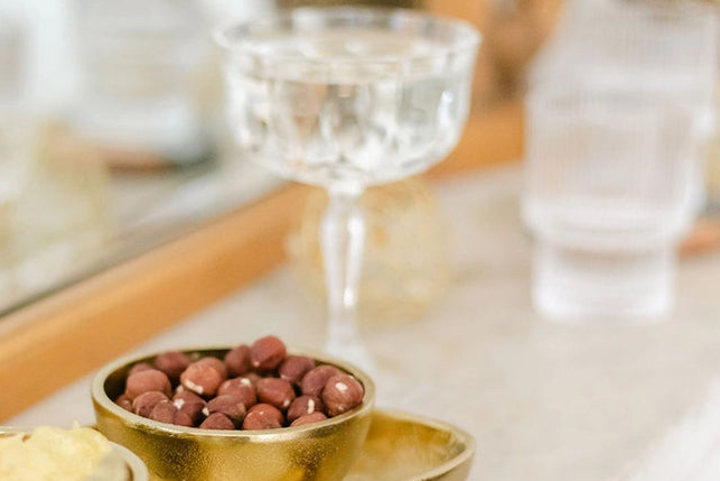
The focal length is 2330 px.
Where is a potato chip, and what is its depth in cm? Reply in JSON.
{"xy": [37, 465], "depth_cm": 67.6}
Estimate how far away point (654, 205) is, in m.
1.029
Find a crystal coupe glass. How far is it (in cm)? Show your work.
Pixel: (347, 117)
Edge pixels: (333, 352), (356, 10)
Size in pixels = sqrt((356 - 333)**2 + (352 - 10)**2) = 343 px
Physical size ~ 13.0 cm
Distance from the camera = focal length * physical size / size in pixels = 2330 * 13.0 / 343 = 88.3 cm
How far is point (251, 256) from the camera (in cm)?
108.3
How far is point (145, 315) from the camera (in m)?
0.989
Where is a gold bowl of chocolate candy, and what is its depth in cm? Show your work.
Pixel: (237, 425)
Edge pixels: (97, 419), (367, 434)
Size in pixels = sqrt((367 - 97)**2 + (434 - 419)**2) = 270 px
Physical size ~ 8.5 cm
Distance from the camera = focal length * physical size / size in pixels = 2330 * 8.5 / 270 = 73.4 cm
